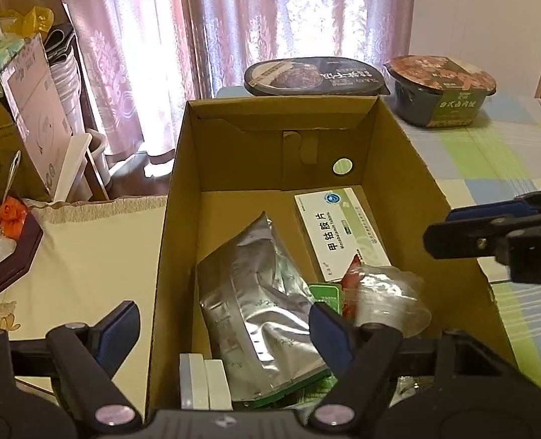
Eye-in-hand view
camera range to the checked cloth near (535,179) (centimeters): 50
the silver foil pouch near (254,299) distance to camera (centimeters): 26
closer to viewer the spot at pixel (178,274) vs the spot at pixel (395,140): spot at pixel (178,274)
the silver foil pouch near (254,299) / the checked cloth near (535,179) distance (centimeters): 53
spatial distance the spot at pixel (429,42) to the open cardboard box near (177,179) (centimeters): 133
range to the open cardboard box near (177,179) (centimeters): 30
the spot at pixel (210,122) range from camera (centimeters): 38
